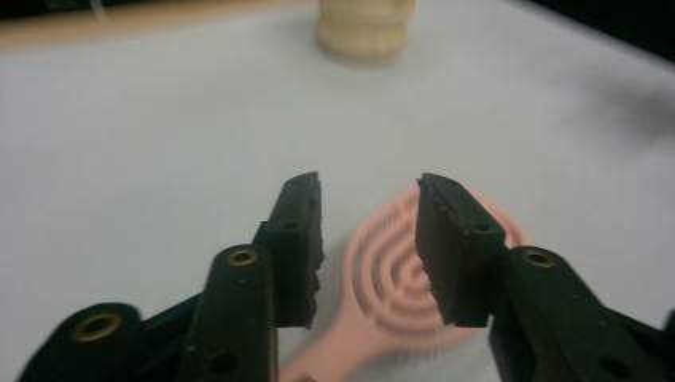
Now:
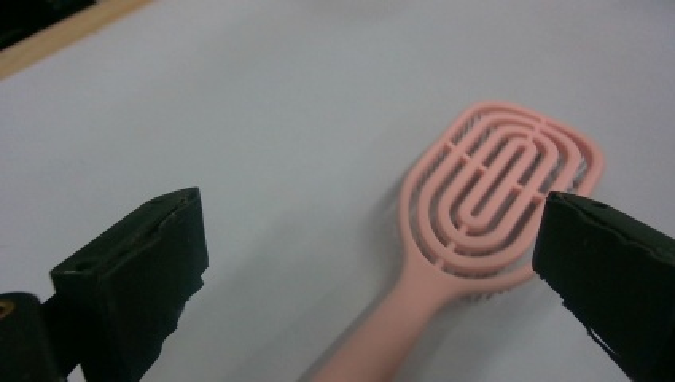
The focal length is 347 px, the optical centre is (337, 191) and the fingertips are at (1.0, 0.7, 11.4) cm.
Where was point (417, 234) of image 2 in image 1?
[357, 287]
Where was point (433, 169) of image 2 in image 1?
[380, 229]
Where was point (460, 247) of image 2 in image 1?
[395, 304]
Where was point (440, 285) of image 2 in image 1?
[370, 337]
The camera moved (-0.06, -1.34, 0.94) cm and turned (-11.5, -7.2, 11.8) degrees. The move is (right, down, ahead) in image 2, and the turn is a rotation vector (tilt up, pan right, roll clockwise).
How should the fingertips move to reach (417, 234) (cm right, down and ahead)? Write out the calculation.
In image 1: (357, 287)
Lens distortion: small
Without the rotation = (357, 287) rotated by (11.5, 7.2, -11.8) degrees = (412, 206)
Disparity in y = 206 − 234 = -28 px
Pixels from centre = 206 − 191 = 15 px
Depth = (focal length × move down − pixels from centre × move ahead) / disparity = (347 × (-1.34) − 15 × 0.94) / (-28) = (-464.98 − 14.1) / (-28) = -479.08 / (-28) = 17.1 cm
Right of the camera = (x − centre x) × depth / focal length = (417 − 337) × 17.1 / 347 = 3.9 cm
Down from the camera = (y − centre y) × depth / focal length = (234 − 191) × 17.1 / 347 = 2.1 cm
From the fingertips = (right, down, depth) − fingertips = (3.9, 2.1, 17.1) − (1.0, 0.7, 11.4) = (2.9, 1.4, 5.7) cm
Would closing now pinch that exact spot? no
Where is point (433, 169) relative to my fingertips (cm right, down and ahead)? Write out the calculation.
In image 1: (380, 229)
Lens distortion: small
Without the rotation = (380, 229) rotated by (11.5, 7.2, -11.8) degrees = (425, 145)
Disparity in y = 145 − 169 = -24 px
Pixels from centre = 145 − 191 = -46 px
Depth = (focal length × move down − pixels from centre × move ahead) / disparity = (347 × (-1.34) − (-46) × 0.94) / (-24) = (-464.98 − (-43.24)) / (-24) = -421.74 / (-24) = 17.6 cm
Right of the camera = (x − centre x) × depth / focal length = (433 − 337) × 17.6 / 347 = 4.9 cm
Down from the camera = (y − centre y) × depth / focal length = (169 − 191) × 17.6 / 347 = -1.1 cm
From the fingertips = (right, down, depth) − fingertips = (4.9, -1.1, 17.6) − (1.0, 0.7, 11.4) = (3.9, -1.8, 6.2) cm
Would closing now pinch that exact spot? no
